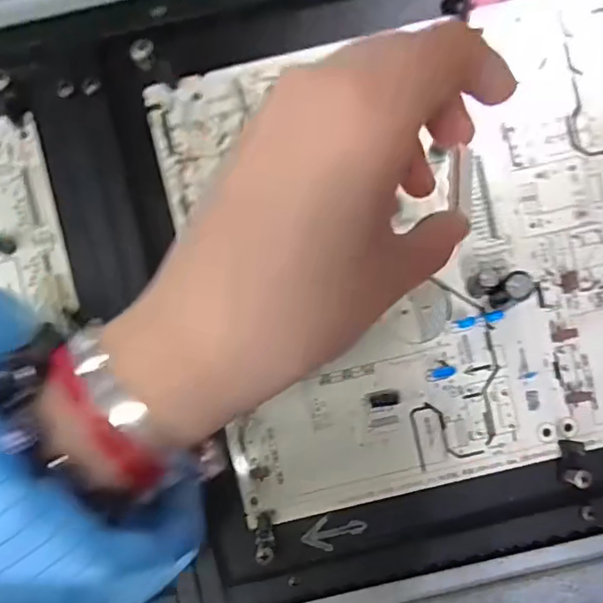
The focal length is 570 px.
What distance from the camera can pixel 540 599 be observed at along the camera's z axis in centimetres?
21.9

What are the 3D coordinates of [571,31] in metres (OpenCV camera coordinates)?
(0.119, -0.111, 0.285)

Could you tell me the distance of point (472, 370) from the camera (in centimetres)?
25.1

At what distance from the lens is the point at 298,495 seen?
240 millimetres

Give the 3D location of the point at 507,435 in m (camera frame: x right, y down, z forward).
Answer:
(0.092, 0.062, 0.245)

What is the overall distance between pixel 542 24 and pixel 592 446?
187mm

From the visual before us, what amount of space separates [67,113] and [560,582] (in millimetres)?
289

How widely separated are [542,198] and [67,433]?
224 millimetres

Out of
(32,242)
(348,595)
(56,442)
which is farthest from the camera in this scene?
(32,242)

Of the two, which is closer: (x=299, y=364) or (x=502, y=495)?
(x=299, y=364)

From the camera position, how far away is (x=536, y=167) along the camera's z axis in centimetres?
27.1

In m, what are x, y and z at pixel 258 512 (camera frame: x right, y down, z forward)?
(-0.018, 0.095, 0.237)

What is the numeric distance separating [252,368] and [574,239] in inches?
7.25

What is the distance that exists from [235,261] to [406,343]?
0.128 meters

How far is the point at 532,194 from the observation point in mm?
269

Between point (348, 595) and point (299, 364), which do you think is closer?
point (299, 364)

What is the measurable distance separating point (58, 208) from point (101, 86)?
5.3 cm

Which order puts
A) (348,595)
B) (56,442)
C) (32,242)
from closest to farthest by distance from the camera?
(56,442) < (348,595) < (32,242)

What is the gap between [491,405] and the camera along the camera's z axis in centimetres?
24.8

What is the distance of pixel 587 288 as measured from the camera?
10.20 inches

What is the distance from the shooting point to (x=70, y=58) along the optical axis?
264 mm

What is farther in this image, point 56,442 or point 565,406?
point 565,406

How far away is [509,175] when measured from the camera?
0.885 ft
